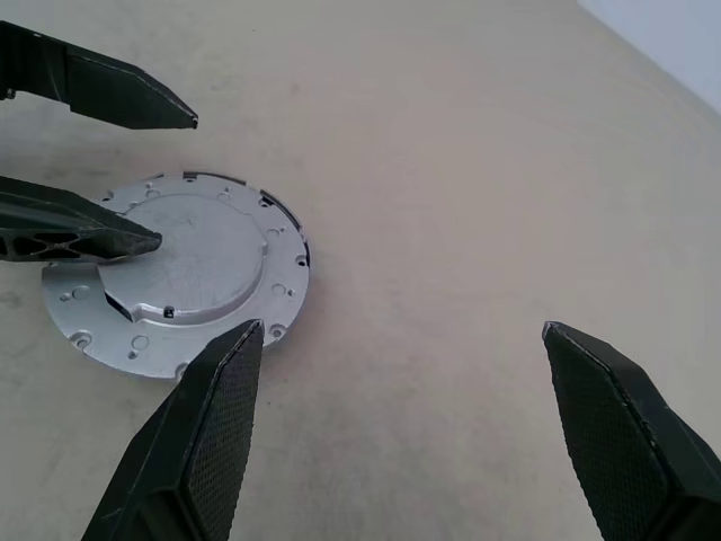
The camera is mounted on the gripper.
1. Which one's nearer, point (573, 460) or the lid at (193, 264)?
Point (573, 460).
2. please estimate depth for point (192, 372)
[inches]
3.1 inches.
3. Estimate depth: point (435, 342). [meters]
0.200 meters.
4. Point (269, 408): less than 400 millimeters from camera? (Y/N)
Y.
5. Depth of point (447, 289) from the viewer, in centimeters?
22.4 centimeters.
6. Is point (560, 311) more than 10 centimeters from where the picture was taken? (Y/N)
Y.
